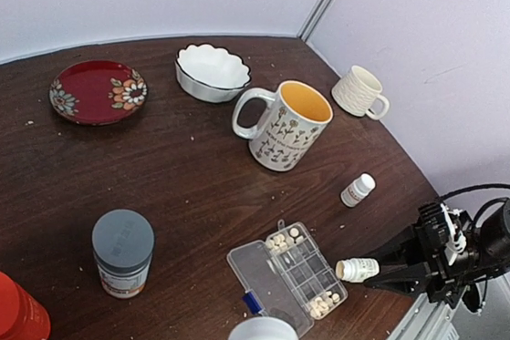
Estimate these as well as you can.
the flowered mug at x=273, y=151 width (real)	5 inches
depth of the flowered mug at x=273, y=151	18 inches
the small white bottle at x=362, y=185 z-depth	19 inches
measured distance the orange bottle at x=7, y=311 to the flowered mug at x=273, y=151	15 inches
